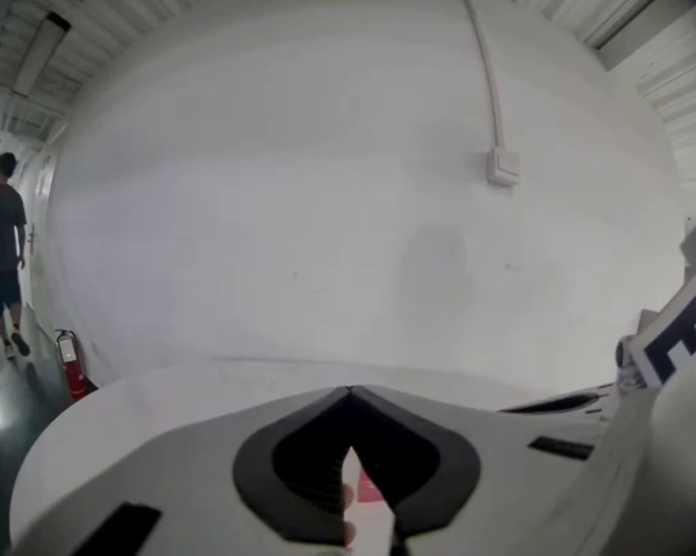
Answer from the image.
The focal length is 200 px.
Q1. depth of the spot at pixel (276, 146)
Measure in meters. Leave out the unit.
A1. 0.475

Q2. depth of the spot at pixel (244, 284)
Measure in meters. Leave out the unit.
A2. 0.499

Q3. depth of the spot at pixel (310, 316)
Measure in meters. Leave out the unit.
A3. 0.504

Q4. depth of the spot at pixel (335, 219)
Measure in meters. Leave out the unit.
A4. 0.488

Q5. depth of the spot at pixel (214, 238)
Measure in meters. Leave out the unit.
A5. 0.491

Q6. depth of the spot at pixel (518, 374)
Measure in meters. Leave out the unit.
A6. 0.483

